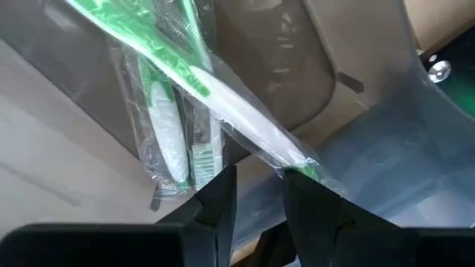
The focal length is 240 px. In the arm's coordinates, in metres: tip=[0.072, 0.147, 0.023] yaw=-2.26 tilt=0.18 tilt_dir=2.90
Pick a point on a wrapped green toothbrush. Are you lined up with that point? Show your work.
Wrapped green toothbrush: at (222, 104)
Going straight down, the gripper lands at: (250, 132)
Gap right in the picture ≈ -0.016 m
Gap up in the picture ≈ 0.031 m
Picture right, in the arm's axes = (cos(yaw), sin(yaw)) = (cos(-2.26), sin(-2.26)) = (-0.636, -0.772)
Picture up, in the arm's axes = (-sin(yaw), cos(yaw)) = (0.772, -0.636)
Move = gap right * picture right + gap up * picture up = -0.016 * (-0.636, -0.772) + 0.031 * (0.772, -0.636) = (0.034, -0.007) m
Goal = tip + move = (0.072, 0.147) + (0.034, -0.007) = (0.106, 0.140) m
Distance to move = sqrt(0.034^2 + (-0.007)^2) = 0.035 m
Lined up (within 0.02 m)? 0.035 >= 0.02, so no
